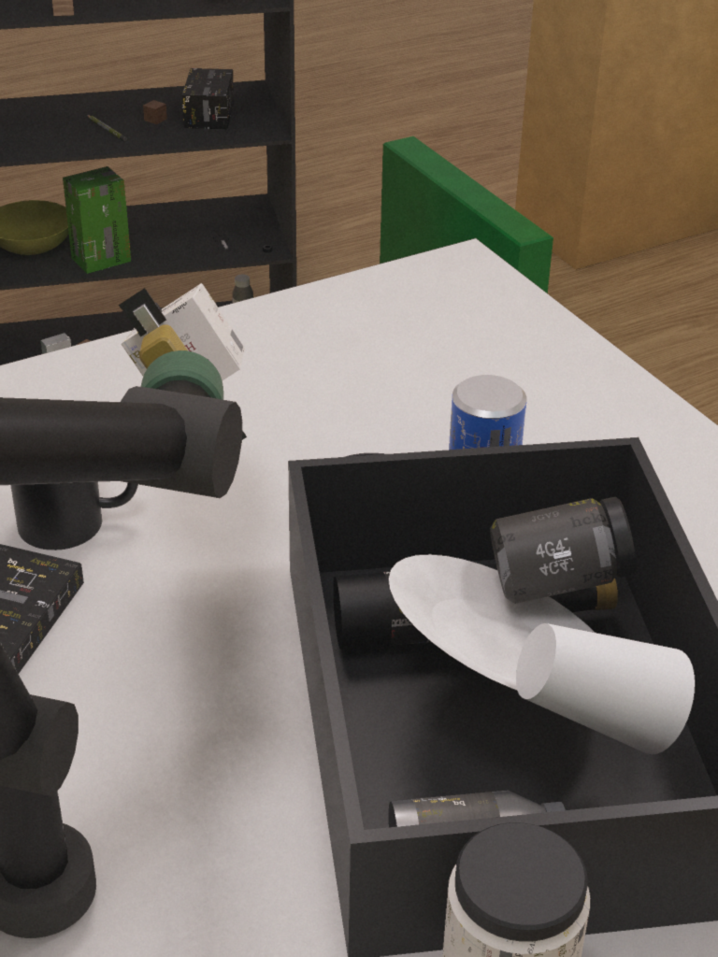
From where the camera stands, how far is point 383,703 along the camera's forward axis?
118.4cm

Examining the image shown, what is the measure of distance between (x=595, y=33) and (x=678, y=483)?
179.0 cm

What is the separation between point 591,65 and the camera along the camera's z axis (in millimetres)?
3010

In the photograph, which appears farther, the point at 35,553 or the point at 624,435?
the point at 624,435

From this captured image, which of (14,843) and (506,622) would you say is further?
(506,622)

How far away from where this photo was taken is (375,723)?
1.166 m

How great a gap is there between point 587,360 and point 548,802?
0.617 metres

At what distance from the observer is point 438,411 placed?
1512mm

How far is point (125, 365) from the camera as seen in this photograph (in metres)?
1.570

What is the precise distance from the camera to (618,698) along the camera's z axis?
1006 mm

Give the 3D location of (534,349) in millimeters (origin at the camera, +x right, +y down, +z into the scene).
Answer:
(188, -139, 1609)

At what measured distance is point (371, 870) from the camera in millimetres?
946

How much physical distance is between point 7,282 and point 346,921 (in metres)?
1.932

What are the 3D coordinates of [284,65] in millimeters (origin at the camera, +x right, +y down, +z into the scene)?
(-130, -722, 2619)

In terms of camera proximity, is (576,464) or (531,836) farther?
(576,464)

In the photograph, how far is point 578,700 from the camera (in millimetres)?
1005
